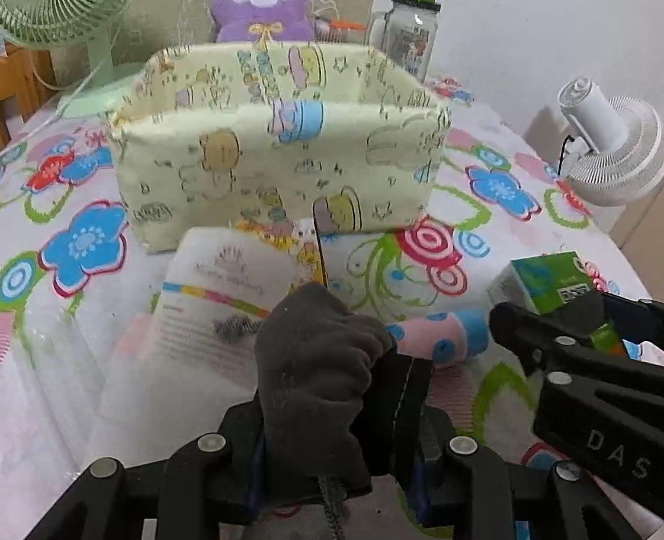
the dark grey sock seen at (312, 359) camera distance: 3.5 inches
sensor-to-fabric basket seen at (270, 146) distance: 7.0 inches
less depth (the white plastic-wrapped pack seen at (223, 300) vs point (552, 324)): Point (552, 324)
